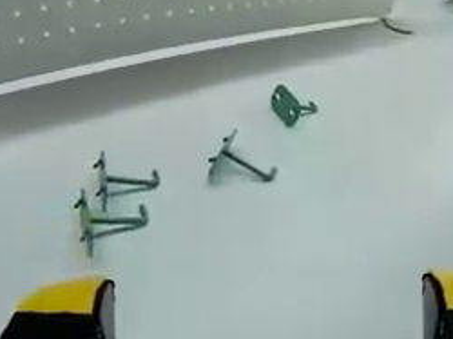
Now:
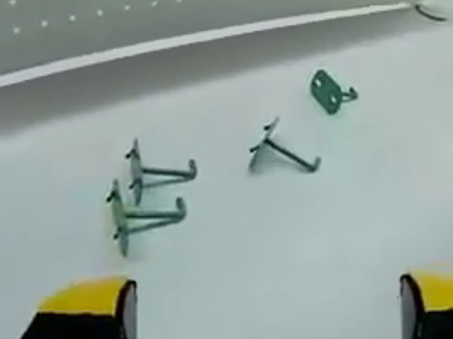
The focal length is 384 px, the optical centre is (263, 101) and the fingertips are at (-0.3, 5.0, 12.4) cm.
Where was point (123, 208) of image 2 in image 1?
[90, 214]
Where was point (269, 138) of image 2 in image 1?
[227, 150]
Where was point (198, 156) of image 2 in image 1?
[160, 166]
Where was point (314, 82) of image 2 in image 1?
[274, 96]
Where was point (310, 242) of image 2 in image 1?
[266, 247]
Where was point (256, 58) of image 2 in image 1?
[220, 73]
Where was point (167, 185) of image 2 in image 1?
[130, 194]
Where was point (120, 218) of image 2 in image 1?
[86, 223]
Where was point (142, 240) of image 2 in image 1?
[106, 244]
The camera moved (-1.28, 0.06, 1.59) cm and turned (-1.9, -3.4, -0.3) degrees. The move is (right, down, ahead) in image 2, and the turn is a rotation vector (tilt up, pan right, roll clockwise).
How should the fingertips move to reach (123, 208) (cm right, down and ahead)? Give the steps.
Same point in image 1: (90, 214)
Lens distortion: too large to triangulate
Depth ≈ 20.8 cm
Right of the camera ≈ -8.1 cm
Down from the camera ≈ 6.2 cm
Offset = (right, down, depth) - fingertips = (-8.1, 6.2, 20.8) - (-0.3, 5.0, 12.4) = (-7.8, 1.2, 8.4) cm
If I closed now, would that point be between the fingertips? no
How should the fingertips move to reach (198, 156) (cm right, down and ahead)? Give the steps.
Same point in image 1: (160, 166)
Lens distortion: too large to triangulate
Depth ≈ 25.3 cm
Right of the camera = (x - centre x) × depth / focal length = (198 - 263) × 25.3 / 384 = -4.3 cm
Down from the camera = (y - centre y) × depth / focal length = (156 - 101) × 25.3 / 384 = 3.6 cm
Offset = (right, down, depth) - fingertips = (-4.3, 3.6, 25.3) - (-0.3, 5.0, 12.4) = (-4.0, -1.4, 12.9) cm
If I closed now, would that point be between the fingertips? no
